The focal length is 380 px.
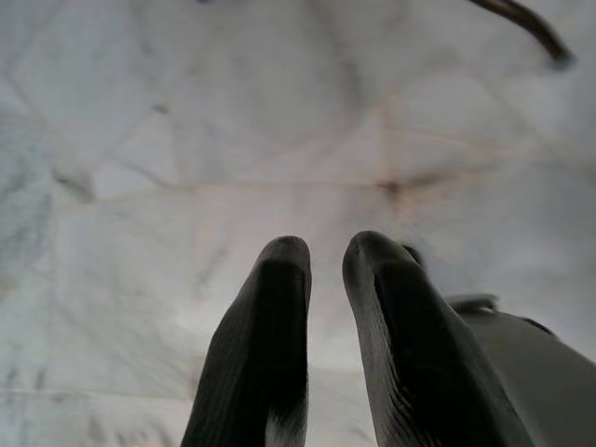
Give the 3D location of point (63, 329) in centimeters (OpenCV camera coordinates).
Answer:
(-50.0, 22.1, 79.9)

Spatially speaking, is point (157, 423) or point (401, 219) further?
point (157, 423)

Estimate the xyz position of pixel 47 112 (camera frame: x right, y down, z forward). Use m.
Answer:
(-0.551, -0.243, 0.821)

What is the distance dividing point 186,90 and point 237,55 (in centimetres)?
12.5

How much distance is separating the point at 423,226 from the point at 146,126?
22.58 inches

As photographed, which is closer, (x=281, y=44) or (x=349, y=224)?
(x=349, y=224)

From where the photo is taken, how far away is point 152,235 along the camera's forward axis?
757 millimetres

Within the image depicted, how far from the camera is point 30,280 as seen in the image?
0.818 m

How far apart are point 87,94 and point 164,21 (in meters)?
0.224

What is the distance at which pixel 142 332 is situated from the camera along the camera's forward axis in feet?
2.478

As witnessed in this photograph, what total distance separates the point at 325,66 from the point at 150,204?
43.8 cm

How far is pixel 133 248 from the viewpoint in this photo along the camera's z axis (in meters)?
0.765

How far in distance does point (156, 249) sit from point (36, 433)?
49.2 cm

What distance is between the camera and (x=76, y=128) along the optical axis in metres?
0.804

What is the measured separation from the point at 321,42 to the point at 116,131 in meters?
0.454

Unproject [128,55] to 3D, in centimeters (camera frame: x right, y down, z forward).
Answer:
(-35.8, -35.1, 78.7)

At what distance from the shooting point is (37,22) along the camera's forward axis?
0.832 metres

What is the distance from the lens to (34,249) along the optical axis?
32.15 inches

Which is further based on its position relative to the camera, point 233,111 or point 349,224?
point 233,111

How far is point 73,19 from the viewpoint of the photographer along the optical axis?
2.671 feet

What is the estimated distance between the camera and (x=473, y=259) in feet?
1.983
